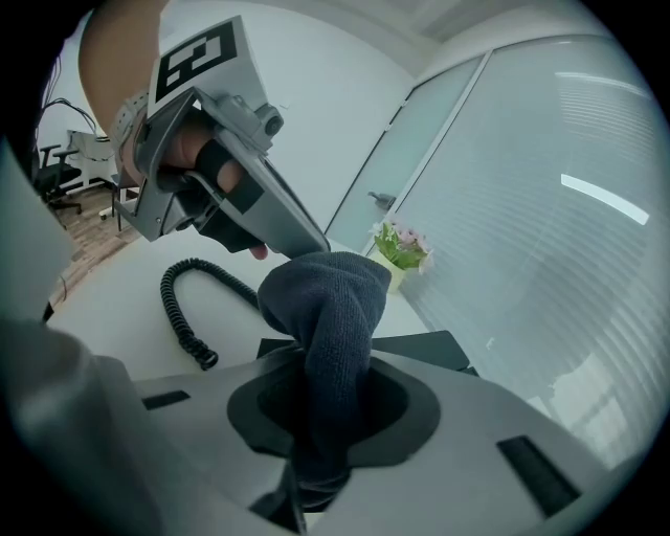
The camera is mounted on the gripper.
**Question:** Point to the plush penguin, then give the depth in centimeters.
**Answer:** I don't see a plush penguin.

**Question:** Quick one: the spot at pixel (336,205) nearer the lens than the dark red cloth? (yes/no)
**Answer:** I don't see the dark red cloth anywhere in the frame.

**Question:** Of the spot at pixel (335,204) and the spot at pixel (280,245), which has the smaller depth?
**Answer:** The spot at pixel (280,245) is in front.

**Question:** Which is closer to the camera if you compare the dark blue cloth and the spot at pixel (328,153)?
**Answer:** I'd say the dark blue cloth.

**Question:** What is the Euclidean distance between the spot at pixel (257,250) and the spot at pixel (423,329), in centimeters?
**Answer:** My estimate is 41 centimetres.

